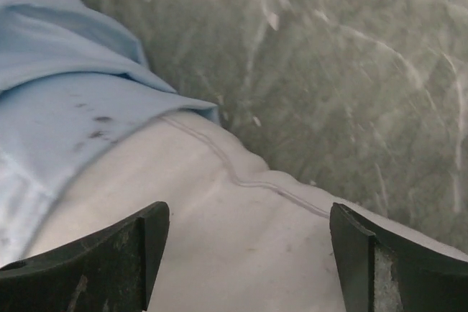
<question>Give me the side offset to the pillowcase at (30,136), measured from the fingertips. In cm, please.</question>
<answer>Maybe 11 cm to the left.</answer>
<question>Measure how far the pillow at (239,251) is from the gripper's fingertips. In cm, please.</question>
<answer>It's 2 cm.</answer>
<question>Please estimate how far the pillowcase at (30,136) lies ahead of the gripper tips along its pointing axis. In cm, please.</question>
<answer>3 cm or so.</answer>
